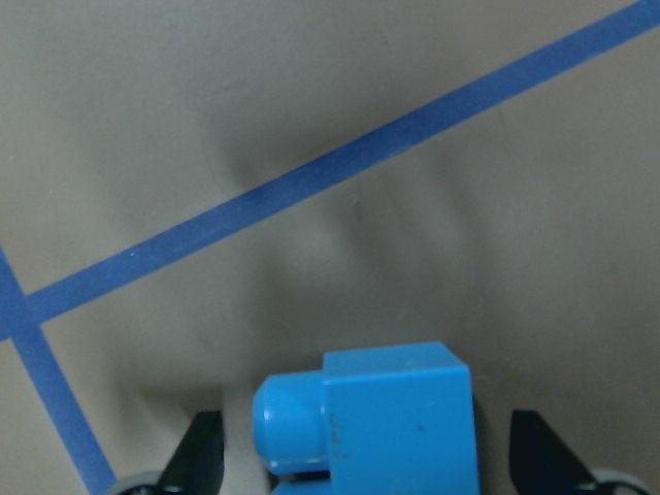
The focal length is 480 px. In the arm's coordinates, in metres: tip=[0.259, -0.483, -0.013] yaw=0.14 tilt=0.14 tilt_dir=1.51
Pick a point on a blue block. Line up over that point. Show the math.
Blue block: at (392, 423)
Spot straight below the gripper: (369, 420)
Offset right in the image ≈ 0.002 m
Offset up in the image ≈ 0.014 m
Image right, in the arm's axes = (cos(yaw), sin(yaw)) = (cos(0.14), sin(0.14)) = (0.990, 0.140)
Image up, in the arm's axes = (-sin(yaw), cos(yaw)) = (-0.140, 0.990)
Move = offset right × image right + offset up × image up = 0.002 × (0.990, 0.140) + 0.014 × (-0.140, 0.990) = (0.000, 0.014) m
Target = tip + move = (0.259, -0.483) + (0.000, 0.014) = (0.259, -0.469) m
Length of the move = √(0.000² + 0.014²) = 0.014 m
Lined up already (within 0.02 m)? 0.014 < 0.02, so yes
